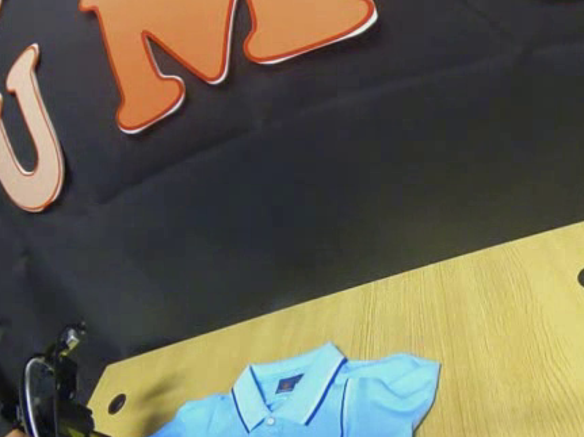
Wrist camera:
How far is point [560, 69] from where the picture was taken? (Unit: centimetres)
39.3
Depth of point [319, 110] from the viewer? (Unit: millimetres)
489
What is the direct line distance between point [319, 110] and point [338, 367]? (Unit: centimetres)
32.5
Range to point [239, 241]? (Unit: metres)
0.615
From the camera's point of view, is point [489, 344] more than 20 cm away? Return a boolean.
true
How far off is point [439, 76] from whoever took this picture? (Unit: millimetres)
435
